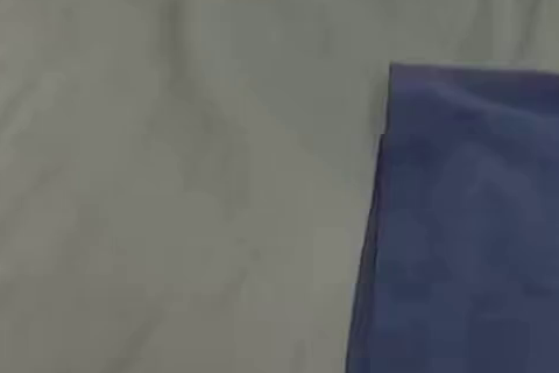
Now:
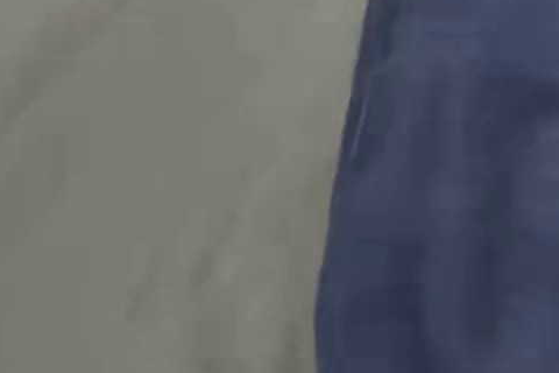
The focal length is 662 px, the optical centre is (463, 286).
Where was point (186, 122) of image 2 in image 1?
out of view
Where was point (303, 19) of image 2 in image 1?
out of view
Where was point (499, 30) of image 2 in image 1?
out of view
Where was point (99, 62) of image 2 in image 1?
out of view
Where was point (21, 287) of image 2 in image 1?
out of view
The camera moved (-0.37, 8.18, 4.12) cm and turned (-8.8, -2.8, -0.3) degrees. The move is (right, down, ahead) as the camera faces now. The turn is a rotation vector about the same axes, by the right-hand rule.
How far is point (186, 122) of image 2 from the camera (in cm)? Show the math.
In image 1: out of view, so can't triangulate
Depth by eye ≈ 14.7 cm
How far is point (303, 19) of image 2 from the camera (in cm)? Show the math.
In image 1: out of view, so can't triangulate
Depth by eye ≈ 16.5 cm
